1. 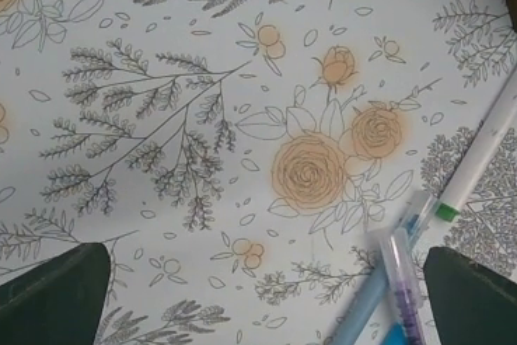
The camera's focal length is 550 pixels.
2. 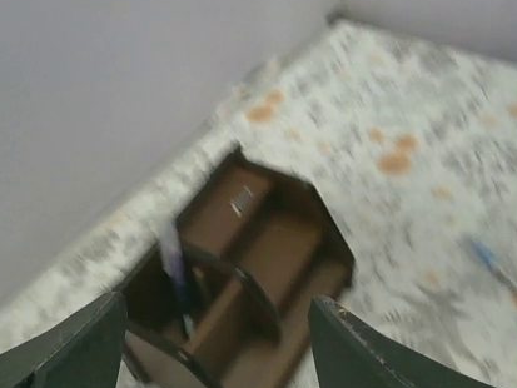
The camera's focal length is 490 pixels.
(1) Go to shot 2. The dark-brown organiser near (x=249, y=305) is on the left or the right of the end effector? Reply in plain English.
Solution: Easy: right.
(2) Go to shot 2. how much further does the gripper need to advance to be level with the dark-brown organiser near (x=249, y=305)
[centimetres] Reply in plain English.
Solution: Approximately 13.4 centimetres.
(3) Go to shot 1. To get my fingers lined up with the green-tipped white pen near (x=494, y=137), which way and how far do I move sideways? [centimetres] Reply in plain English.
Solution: Just about 11.6 centimetres to the right.
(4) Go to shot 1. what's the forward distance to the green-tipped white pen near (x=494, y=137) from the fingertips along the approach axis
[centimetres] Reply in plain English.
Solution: 12.2 centimetres in the pointing direction.
